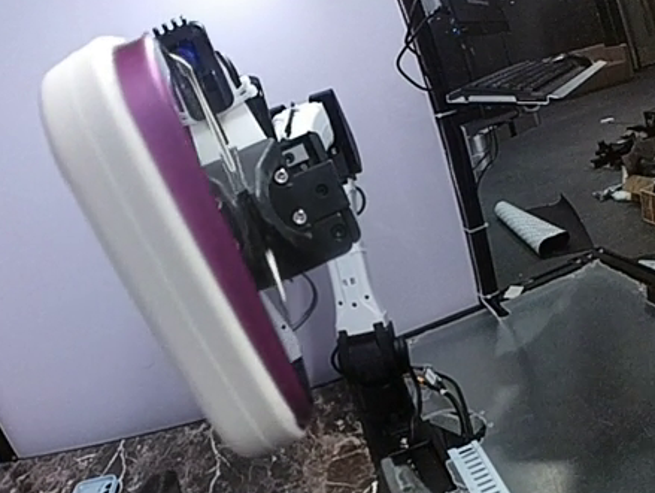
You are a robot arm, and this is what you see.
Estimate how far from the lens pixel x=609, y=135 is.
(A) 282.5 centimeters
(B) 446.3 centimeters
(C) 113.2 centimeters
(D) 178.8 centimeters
(B)
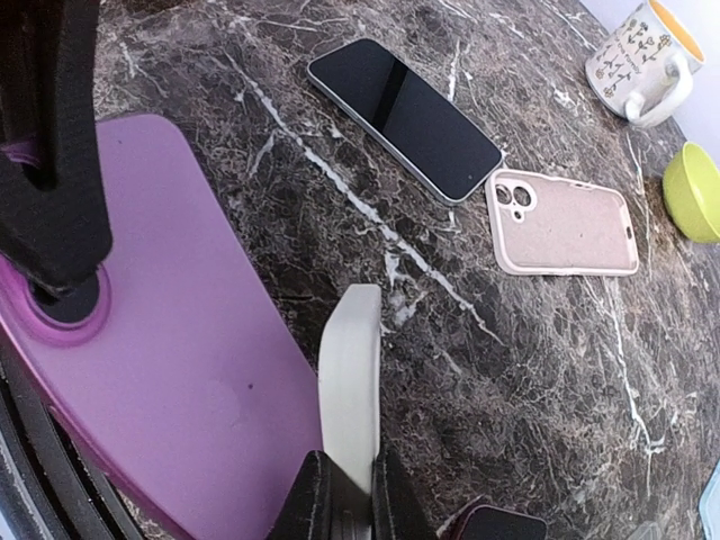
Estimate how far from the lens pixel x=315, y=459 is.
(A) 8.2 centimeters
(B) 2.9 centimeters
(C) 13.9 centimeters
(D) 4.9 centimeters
(A)
